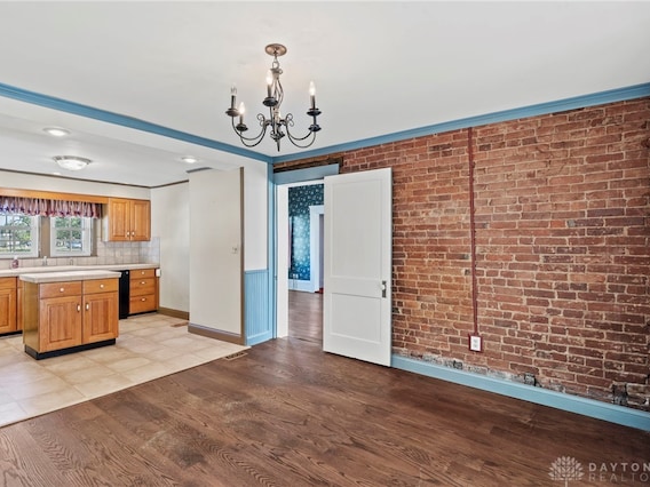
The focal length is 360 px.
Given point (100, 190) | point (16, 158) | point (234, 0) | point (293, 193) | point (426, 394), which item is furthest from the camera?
point (293, 193)

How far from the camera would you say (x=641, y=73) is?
2571 millimetres

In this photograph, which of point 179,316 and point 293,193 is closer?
point 179,316

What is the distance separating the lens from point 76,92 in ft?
8.84

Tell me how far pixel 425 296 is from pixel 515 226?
3.53 feet

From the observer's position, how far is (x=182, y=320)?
20.0 feet

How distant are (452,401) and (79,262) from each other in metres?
6.40

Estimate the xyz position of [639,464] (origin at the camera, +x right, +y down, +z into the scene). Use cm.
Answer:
(194, 137, 230)

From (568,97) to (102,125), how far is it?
397cm

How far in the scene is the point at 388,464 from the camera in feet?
7.34

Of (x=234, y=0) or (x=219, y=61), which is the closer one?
(x=234, y=0)

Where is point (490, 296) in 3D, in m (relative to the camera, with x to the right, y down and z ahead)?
(1.52, 0.49, 3.39)

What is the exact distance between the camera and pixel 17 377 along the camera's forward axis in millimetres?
3445

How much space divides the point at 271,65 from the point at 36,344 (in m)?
4.11

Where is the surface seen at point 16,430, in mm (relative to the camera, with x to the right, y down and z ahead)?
(-2254, 1366, 2523)

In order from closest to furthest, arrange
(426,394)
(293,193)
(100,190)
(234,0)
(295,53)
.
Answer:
(234,0) < (295,53) < (426,394) < (100,190) < (293,193)

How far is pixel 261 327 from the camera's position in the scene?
16.1 feet

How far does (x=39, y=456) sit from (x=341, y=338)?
2854 millimetres

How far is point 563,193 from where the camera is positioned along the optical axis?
3.07 m

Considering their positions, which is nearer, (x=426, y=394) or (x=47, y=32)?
(x=47, y=32)

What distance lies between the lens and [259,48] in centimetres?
213

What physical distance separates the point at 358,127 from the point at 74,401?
3.63 meters

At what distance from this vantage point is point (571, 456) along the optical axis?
7.78ft
